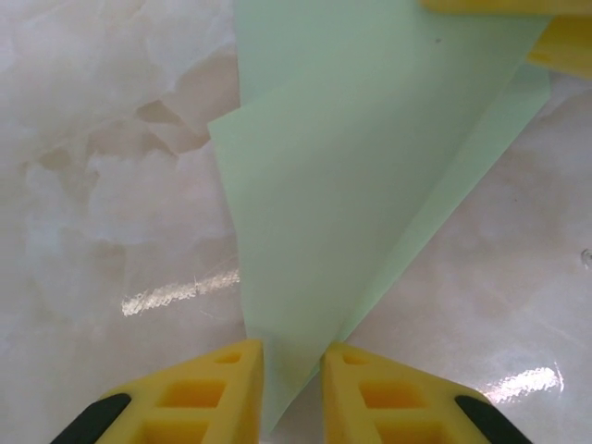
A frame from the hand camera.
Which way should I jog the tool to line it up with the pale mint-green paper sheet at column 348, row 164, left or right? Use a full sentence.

From the hand's current position, the pale mint-green paper sheet at column 348, row 164 is to the right.

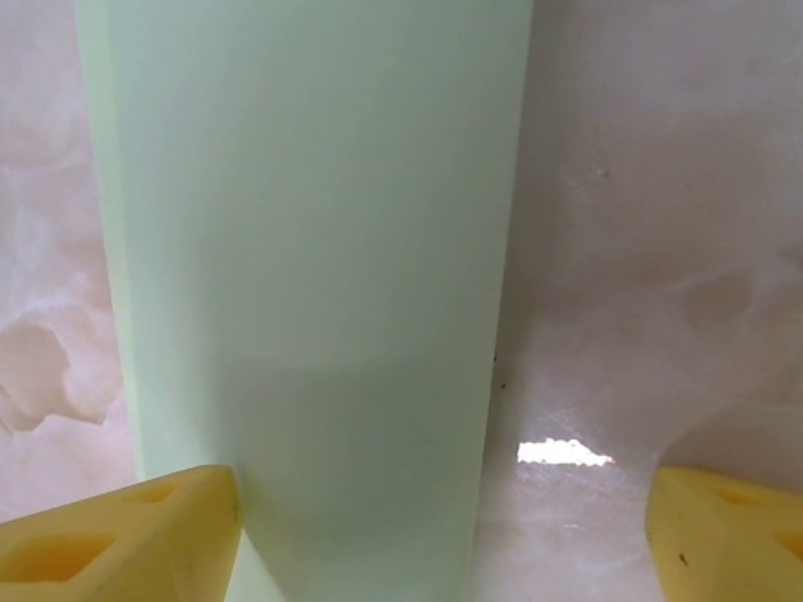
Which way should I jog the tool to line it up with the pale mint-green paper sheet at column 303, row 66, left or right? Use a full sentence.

From the hand's current position, the pale mint-green paper sheet at column 303, row 66 is to the left.

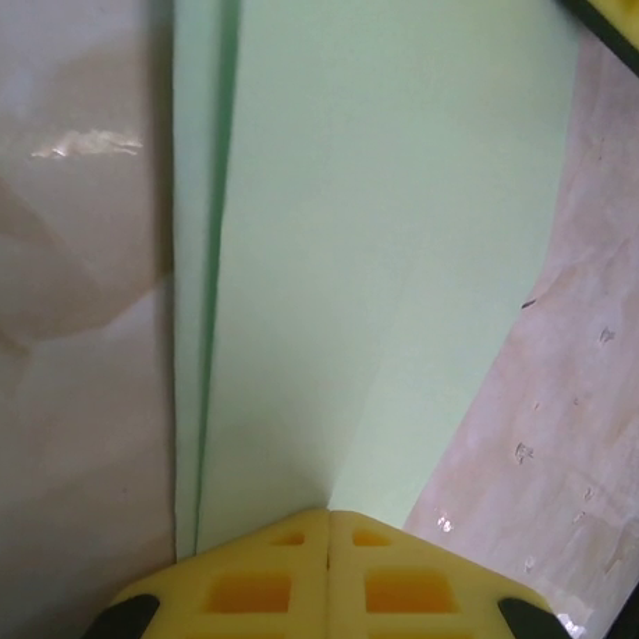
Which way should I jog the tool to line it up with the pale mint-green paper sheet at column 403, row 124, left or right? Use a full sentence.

From the hand's current position, the pale mint-green paper sheet at column 403, row 124 is to the right.

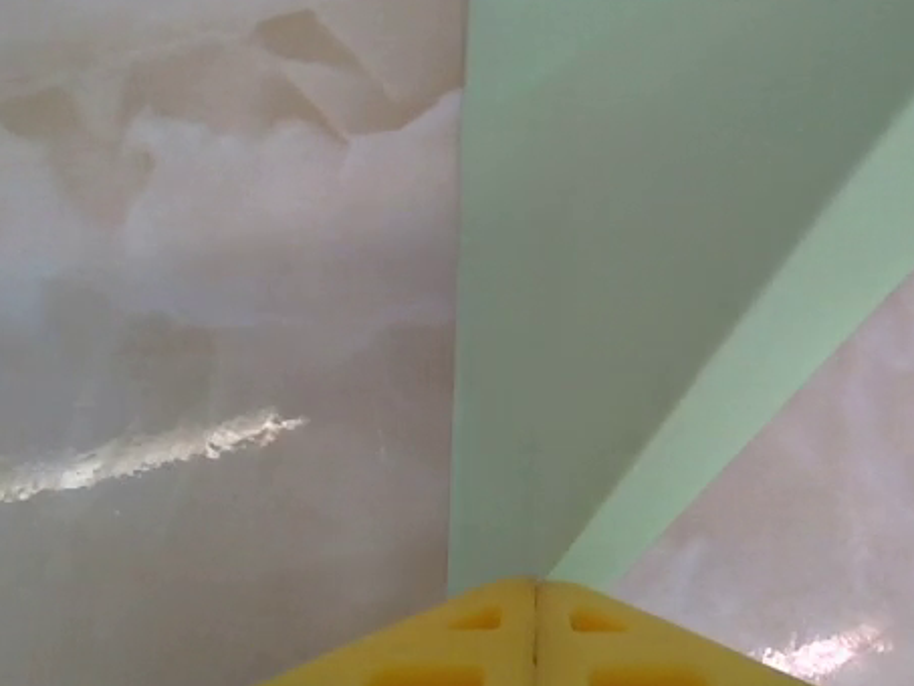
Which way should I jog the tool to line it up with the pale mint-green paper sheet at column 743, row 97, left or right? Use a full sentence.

From the hand's current position, the pale mint-green paper sheet at column 743, row 97 is to the right.

